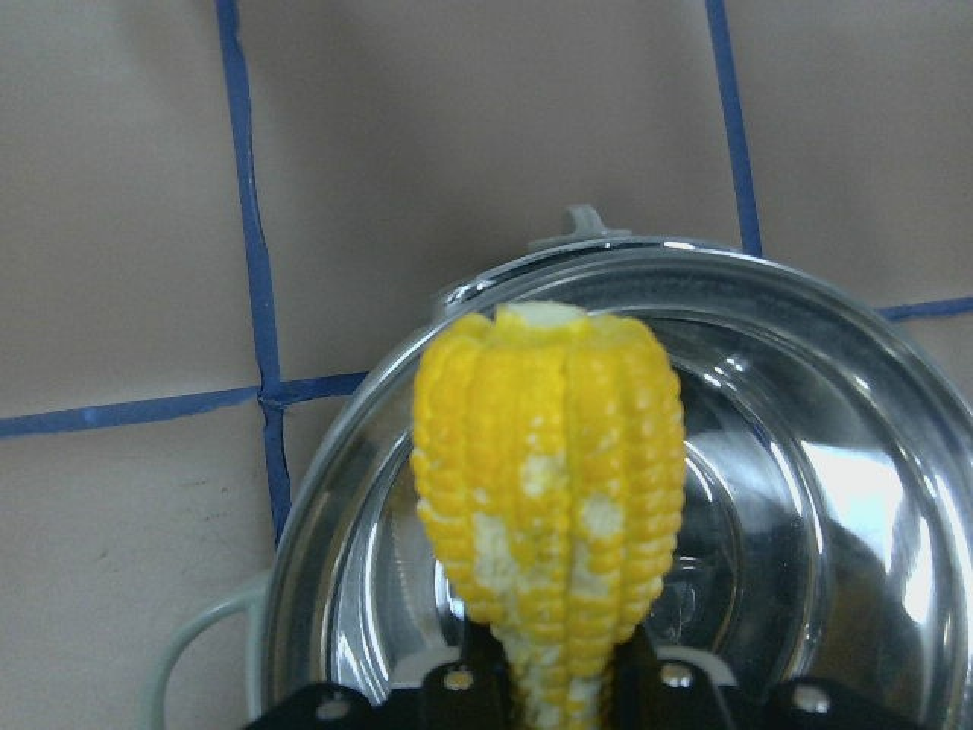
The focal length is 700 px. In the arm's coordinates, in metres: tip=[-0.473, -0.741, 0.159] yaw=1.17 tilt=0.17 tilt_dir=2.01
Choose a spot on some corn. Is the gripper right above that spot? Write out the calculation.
Corn: at (549, 455)
Going straight down, the gripper lands at: (545, 619)
Error right in the image ~ -0.007 m
Error up in the image ~ 0.043 m
Image right, in the arm's axes = (cos(yaw), sin(yaw)) = (cos(1.17), sin(1.17)) = (0.390, 0.921)
Image up, in the arm's axes = (-sin(yaw), cos(yaw)) = (-0.921, 0.390)
Move = error right * image right + error up * image up = -0.007 * (0.390, 0.921) + 0.043 * (-0.921, 0.390) = (-0.042, 0.010) m
New position = tip + move = (-0.473, -0.741) + (-0.042, 0.010) = (-0.515, -0.731) m
Length of the move = sqrt((-0.042)**2 + 0.010**2) = 0.043 m
Lined up (within 0.02 m)? 0.043 >= 0.02, so no
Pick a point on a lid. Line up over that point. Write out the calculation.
Lid: at (823, 554)
Going straight down, the gripper lands at: (545, 619)
Error right in the image ~ 0.128 m
Error up in the image ~ -0.013 m, ignoring height (the point only appears above the landing spot because of the viewpoint)
Image right, in the arm's axes = (cos(yaw), sin(yaw)) = (cos(1.17), sin(1.17)) = (0.390, 0.921)
Image up, in the arm's axes = (-sin(yaw), cos(yaw)) = (-0.921, 0.390)
Move = error right * image right + error up * image up = 0.128 * (0.390, 0.921) + (-0.013) * (-0.921, 0.390) = (0.062, 0.113) m
New position = tip + move = (-0.473, -0.741) + (0.062, 0.113) = (-0.411, -0.628) m
Length of the move = sqrt(0.062**2 + 0.113**2) = 0.129 m
Lined up before the move (within 0.02 m)? 0.129 >= 0.02, so no
